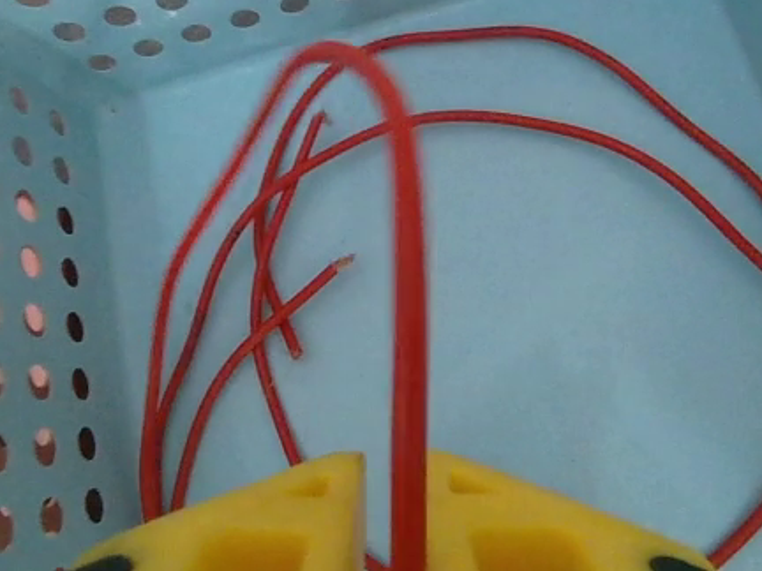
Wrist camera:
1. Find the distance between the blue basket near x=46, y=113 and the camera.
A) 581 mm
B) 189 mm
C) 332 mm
B
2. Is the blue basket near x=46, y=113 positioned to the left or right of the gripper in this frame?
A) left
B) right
A
